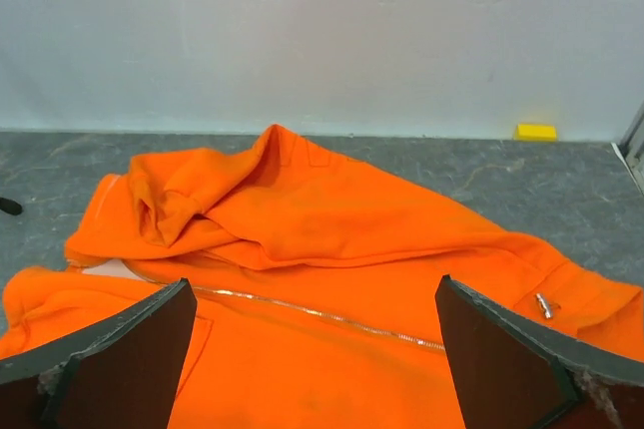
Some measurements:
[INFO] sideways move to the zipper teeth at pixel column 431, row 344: Right by 10.7 cm
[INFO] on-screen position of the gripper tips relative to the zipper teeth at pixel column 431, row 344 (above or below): Above
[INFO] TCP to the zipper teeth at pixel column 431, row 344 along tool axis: 9.8 cm
